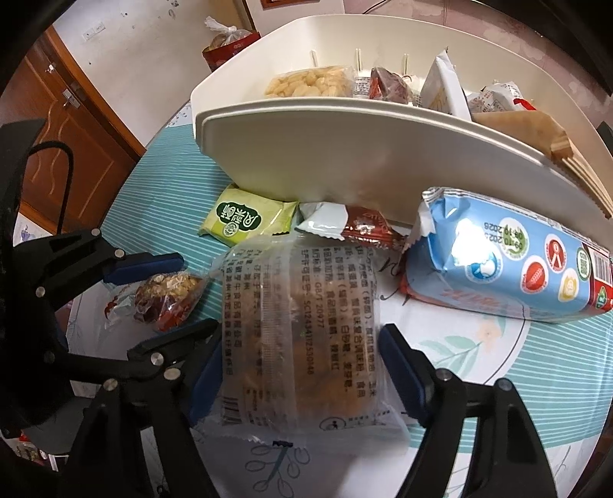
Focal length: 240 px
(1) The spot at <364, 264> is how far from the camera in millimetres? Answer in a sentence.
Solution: From where the picture was taken, the spot at <364, 264> is about 105 millimeters away.
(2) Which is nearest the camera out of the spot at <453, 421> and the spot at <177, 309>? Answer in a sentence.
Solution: Of the two, the spot at <453, 421> and the spot at <177, 309>, the one nearest the camera is the spot at <453, 421>.
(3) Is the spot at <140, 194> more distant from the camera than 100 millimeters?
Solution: yes
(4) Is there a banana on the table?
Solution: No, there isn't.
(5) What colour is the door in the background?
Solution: The door is brown.
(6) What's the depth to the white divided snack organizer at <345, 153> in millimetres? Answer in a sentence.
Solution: From the viewpoint of this photo, the white divided snack organizer at <345, 153> is 70 millimeters away.
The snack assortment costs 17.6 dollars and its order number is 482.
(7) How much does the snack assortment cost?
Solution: 17.6 dollars.
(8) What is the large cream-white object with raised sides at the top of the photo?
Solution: An open container holding snacks.
